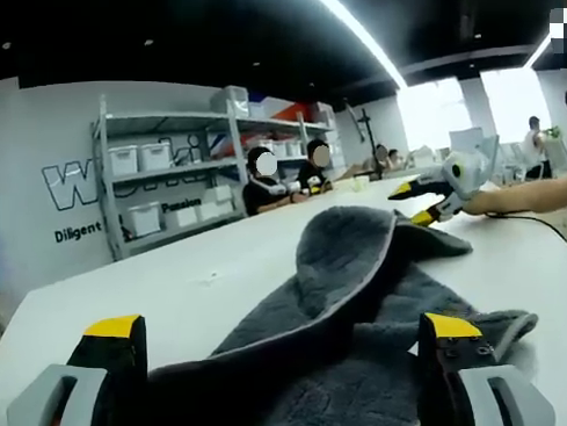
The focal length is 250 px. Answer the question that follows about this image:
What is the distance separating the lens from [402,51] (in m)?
3.48

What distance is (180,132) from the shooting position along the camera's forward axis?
9.231 ft

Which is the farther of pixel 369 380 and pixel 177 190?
pixel 177 190

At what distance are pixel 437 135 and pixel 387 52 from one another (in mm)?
2359

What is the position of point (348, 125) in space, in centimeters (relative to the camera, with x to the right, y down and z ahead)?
(160.5, -214.0, 566.2)

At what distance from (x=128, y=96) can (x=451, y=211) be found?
3155 millimetres

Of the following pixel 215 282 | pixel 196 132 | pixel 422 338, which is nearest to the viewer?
pixel 422 338

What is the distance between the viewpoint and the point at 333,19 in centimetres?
238.1

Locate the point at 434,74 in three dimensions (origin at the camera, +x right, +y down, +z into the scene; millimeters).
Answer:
(3489, -3168, 4225)

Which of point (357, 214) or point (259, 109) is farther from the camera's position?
point (259, 109)

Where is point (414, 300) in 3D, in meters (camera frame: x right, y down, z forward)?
(0.123, 0.081, 0.197)

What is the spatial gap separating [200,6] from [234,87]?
1.26 metres

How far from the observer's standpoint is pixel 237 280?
0.40 m

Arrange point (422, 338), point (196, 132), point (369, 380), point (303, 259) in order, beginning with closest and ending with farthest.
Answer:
1. point (422, 338)
2. point (369, 380)
3. point (303, 259)
4. point (196, 132)

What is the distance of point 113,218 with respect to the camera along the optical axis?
161.4cm

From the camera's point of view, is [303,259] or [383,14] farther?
[383,14]

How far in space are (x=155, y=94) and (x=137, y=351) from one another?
10.861 ft

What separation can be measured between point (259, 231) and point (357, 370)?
0.71 metres

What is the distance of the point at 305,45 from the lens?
2946 millimetres

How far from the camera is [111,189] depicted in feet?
5.24

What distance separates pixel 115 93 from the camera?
6.919ft

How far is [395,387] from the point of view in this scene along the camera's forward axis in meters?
0.11

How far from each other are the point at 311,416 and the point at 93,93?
3122 millimetres
